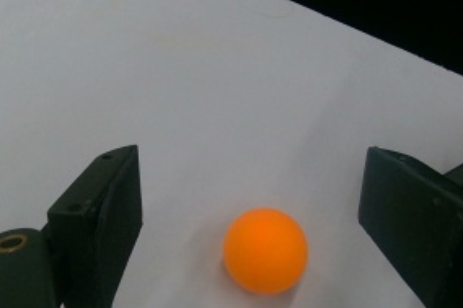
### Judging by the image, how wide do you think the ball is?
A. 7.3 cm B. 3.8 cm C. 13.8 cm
B

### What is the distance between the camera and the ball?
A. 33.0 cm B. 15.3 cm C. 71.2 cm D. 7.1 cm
B

